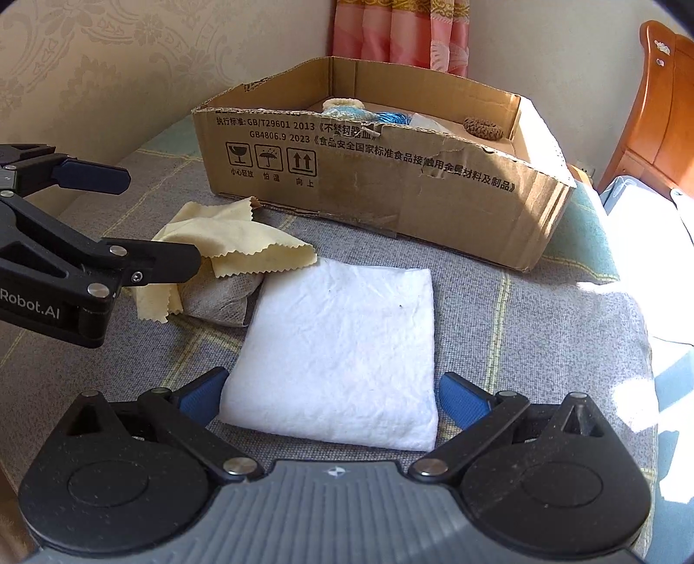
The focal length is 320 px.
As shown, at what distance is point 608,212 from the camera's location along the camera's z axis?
71.0cm

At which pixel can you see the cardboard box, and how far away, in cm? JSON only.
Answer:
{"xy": [390, 195], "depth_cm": 18.7}

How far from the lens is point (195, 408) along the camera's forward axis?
0.11 m

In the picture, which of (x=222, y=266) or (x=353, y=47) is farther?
(x=353, y=47)

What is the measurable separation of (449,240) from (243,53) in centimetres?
49.8

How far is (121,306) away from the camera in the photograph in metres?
0.17

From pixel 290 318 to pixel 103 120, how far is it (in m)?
0.35

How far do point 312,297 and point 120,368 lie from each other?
11.8 cm

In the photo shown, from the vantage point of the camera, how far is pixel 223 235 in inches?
6.37

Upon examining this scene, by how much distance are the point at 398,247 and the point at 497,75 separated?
107.1cm

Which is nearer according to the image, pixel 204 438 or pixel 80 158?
pixel 204 438

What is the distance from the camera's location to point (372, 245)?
20.7 cm

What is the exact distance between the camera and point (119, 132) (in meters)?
0.29

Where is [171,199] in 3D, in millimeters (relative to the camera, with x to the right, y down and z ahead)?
(-142, -84, 241)

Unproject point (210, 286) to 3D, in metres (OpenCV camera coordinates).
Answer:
(-0.068, -0.006, 0.163)

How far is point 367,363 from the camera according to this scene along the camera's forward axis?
15.3 cm

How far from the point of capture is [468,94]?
303 millimetres

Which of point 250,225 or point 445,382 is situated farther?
point 250,225
